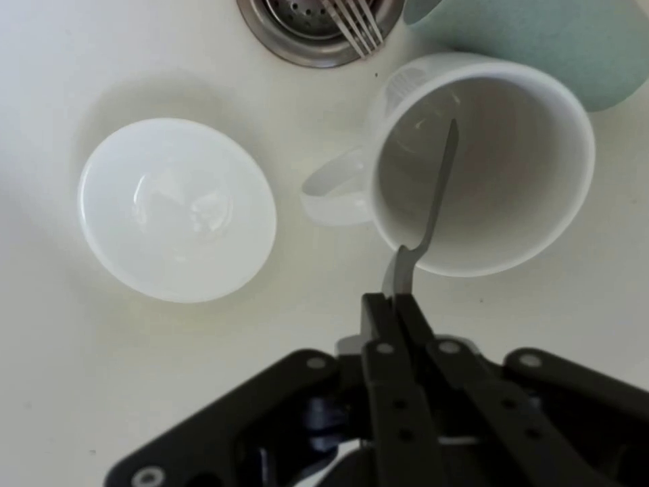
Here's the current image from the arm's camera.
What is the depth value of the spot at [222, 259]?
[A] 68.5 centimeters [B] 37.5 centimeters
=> B
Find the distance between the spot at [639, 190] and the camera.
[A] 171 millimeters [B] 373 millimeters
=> B
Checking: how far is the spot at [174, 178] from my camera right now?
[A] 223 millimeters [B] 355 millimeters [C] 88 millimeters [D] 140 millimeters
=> B
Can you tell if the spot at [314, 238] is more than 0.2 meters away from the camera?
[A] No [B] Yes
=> B
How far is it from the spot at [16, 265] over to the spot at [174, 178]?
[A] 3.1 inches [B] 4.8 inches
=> B
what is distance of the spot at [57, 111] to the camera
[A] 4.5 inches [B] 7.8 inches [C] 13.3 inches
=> C
